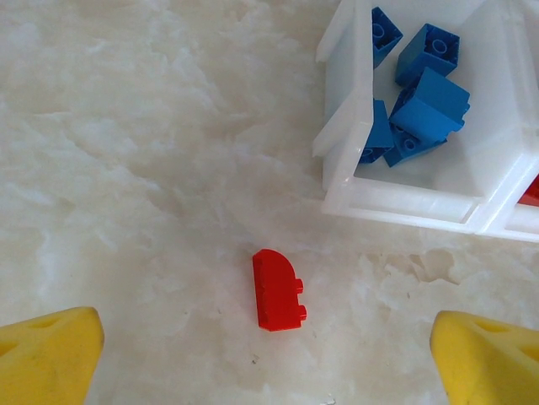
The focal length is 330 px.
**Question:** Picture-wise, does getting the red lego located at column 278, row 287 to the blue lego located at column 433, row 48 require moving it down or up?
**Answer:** Up

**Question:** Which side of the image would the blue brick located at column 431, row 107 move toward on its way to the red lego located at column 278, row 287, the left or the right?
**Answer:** Left

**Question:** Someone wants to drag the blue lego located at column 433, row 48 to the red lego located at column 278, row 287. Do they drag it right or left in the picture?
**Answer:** Left

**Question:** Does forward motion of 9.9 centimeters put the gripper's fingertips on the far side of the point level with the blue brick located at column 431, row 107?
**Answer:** No

